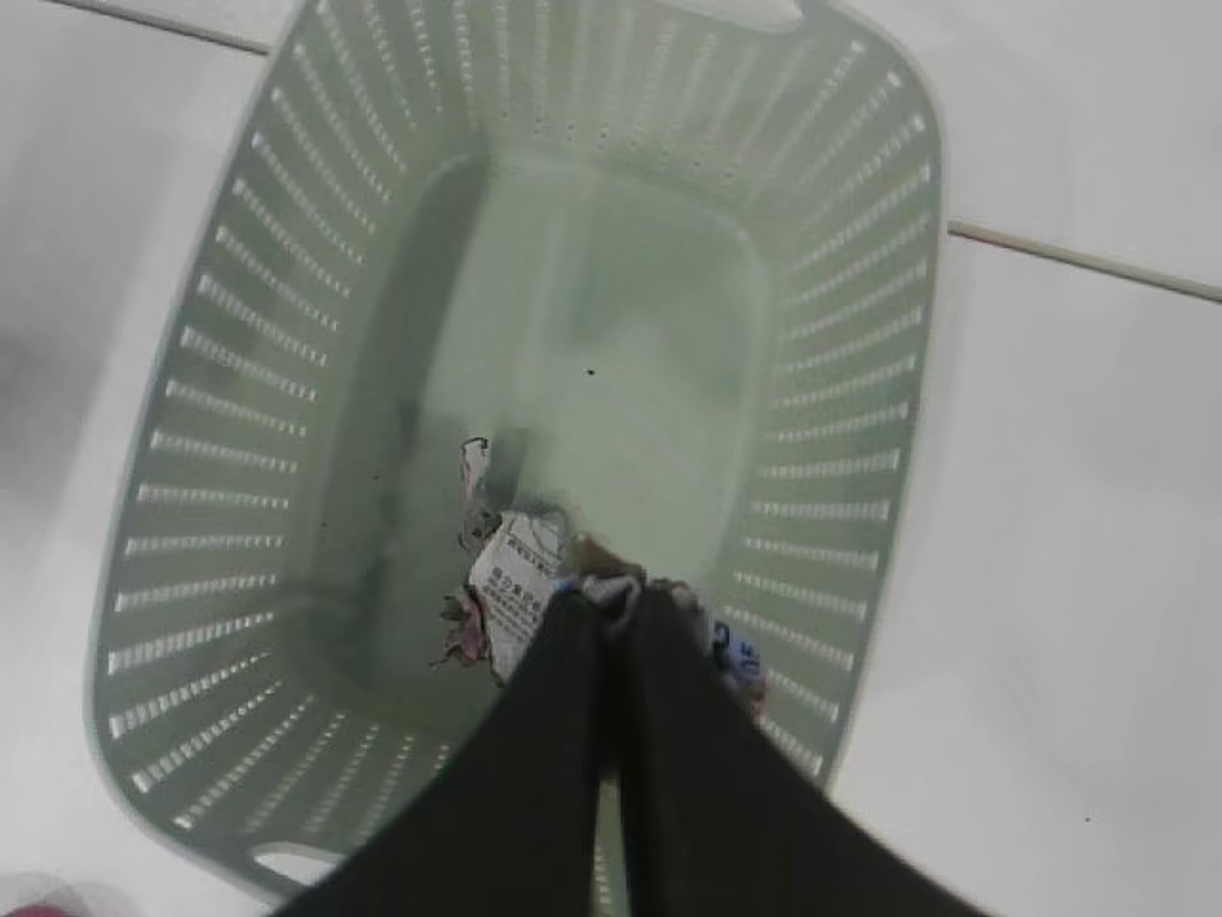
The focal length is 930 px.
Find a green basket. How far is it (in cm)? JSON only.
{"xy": [251, 423], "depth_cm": 23.8}
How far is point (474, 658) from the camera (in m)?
0.253
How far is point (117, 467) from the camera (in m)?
0.277
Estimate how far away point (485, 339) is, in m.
0.289
